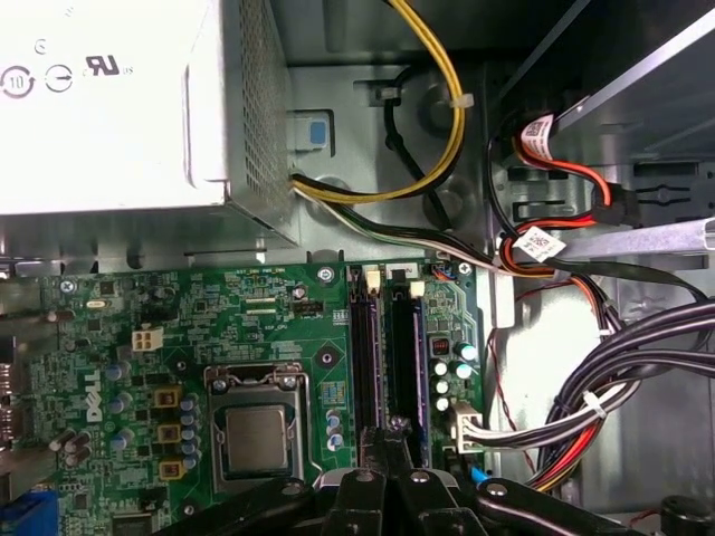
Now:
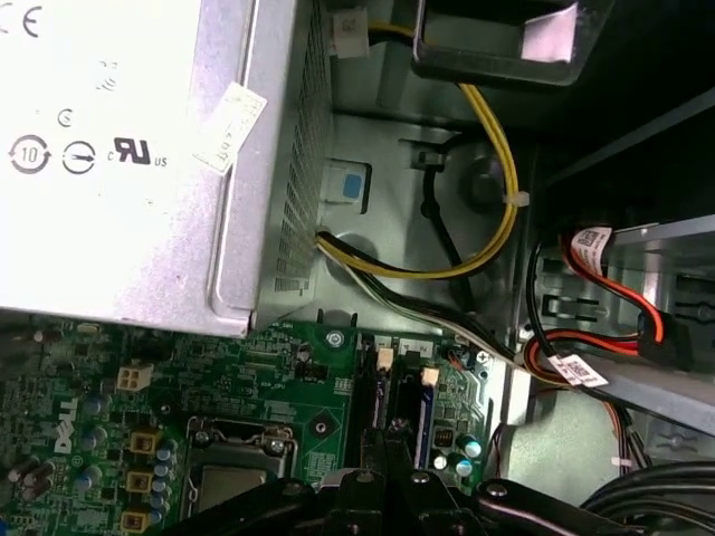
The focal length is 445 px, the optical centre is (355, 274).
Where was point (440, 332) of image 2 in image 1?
[422, 253]
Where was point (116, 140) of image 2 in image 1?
[88, 58]
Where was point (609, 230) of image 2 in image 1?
[551, 117]
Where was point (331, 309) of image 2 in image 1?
[318, 250]
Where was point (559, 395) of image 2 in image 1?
[543, 295]
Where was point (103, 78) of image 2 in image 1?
[65, 8]
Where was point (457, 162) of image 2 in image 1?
[412, 94]
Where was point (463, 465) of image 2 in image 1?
[462, 368]
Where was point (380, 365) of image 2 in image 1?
[370, 288]
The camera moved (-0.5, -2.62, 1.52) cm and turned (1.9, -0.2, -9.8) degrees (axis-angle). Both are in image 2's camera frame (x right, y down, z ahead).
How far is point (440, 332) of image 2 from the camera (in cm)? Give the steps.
In image 1: (422, 253)
Lens distortion: small
Corrected for the turn = (422, 253) rotated by (-1.9, 0.2, 9.8) degrees = (425, 280)
Parallax in y = 280 − 332 = -52 px
Pixels from centre = 280 − 274 = 6 px
Depth = (focal length × move down − pixels from centre × move ahead) / parallax = (445 × (-2.62) − 6 × 1.52) / (-52) = (-1165.9 − 9.12) / (-52) = -1175.02 / (-52) = 22.6 cm
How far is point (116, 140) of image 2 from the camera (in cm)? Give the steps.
In image 1: (88, 58)
Lens distortion: small
Corrected for the turn = (88, 58) rotated by (-1.9, 0.2, 9.8) degrees = (133, 35)
Parallax in y = 35 − 140 = -105 px
Pixels from centre = 35 − 274 = -239 px
Depth = (focal length × move down − pixels from centre × move ahead) / parallax = (445 × (-2.62) − (-239) × 1.52) / (-105) = (-1165.9 − (-363.28)) / (-105) = -802.62 / (-105) = 7.6 cm
